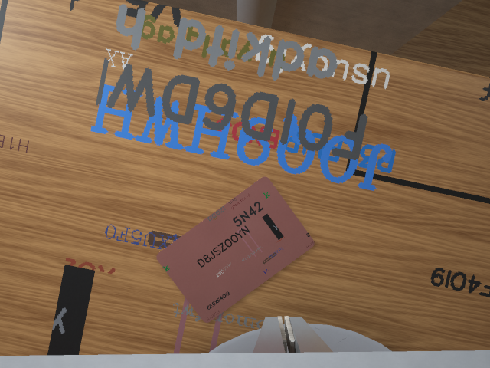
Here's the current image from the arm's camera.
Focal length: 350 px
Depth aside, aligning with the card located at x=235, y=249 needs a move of 0.9 inches left and 0.4 inches up.
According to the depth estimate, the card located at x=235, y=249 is 8.6 inches from the camera.
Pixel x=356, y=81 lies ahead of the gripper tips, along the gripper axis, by 3.5 inches.
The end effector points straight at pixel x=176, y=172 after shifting 2.3 inches left and 2.3 inches up.
